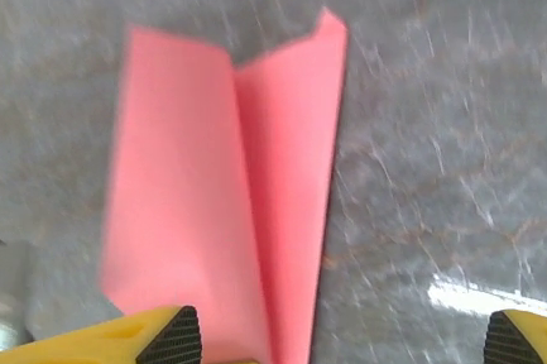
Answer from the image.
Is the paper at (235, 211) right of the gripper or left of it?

left

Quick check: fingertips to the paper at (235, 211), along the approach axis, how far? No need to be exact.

4 in

